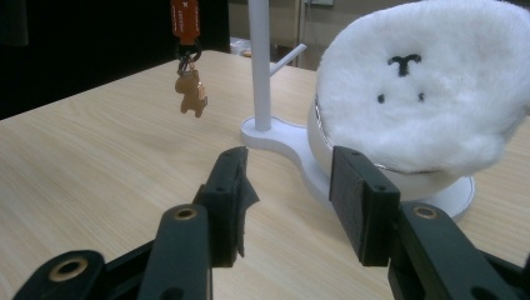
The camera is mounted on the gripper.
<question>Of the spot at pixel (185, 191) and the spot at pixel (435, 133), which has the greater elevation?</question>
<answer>spot at pixel (435, 133)</answer>
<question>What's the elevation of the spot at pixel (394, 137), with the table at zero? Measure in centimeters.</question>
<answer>8.8</answer>
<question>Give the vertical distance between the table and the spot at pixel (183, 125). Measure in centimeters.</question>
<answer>0.0</answer>
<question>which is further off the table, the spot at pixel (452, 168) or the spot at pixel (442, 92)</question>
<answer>spot at pixel (442, 92)</answer>
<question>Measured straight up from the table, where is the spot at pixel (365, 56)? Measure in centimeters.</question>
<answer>12.6</answer>
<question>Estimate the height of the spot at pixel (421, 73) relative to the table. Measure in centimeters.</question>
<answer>12.3</answer>
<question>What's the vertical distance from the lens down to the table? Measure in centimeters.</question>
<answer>19.5</answer>
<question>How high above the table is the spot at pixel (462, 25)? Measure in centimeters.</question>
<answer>15.3</answer>
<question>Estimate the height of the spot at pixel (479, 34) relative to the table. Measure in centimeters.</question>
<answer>15.0</answer>
